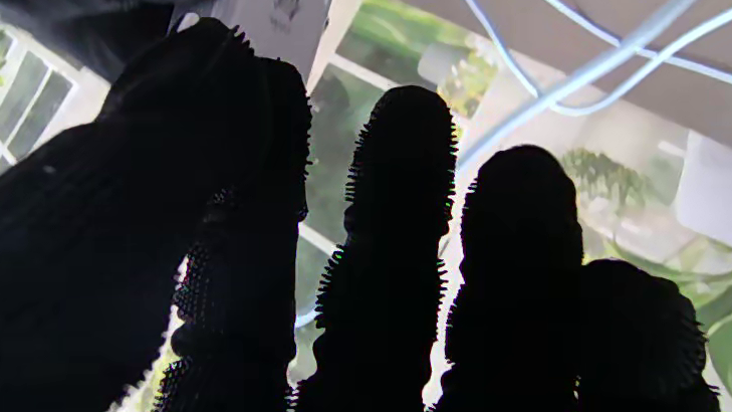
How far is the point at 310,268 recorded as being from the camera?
0.70 m

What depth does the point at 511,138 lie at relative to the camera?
597 millimetres

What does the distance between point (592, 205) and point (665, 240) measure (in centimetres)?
6.9

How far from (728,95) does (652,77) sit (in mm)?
59

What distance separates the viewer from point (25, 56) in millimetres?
895

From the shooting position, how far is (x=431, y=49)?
642 millimetres

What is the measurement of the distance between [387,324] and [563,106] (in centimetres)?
50.9

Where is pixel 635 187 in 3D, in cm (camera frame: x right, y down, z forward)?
(25.6, -1.9, 53.6)

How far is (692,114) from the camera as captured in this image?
460mm

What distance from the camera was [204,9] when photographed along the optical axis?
6.62 inches

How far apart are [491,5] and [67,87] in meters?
0.69

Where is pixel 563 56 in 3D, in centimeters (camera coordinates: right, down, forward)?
(18.3, -13.9, 51.0)

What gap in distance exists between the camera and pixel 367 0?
0.68 meters

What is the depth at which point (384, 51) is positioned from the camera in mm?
667

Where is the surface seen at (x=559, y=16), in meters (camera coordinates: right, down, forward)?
(0.150, -0.147, 0.425)

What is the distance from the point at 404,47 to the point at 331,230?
0.789 ft

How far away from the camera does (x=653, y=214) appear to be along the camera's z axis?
528mm
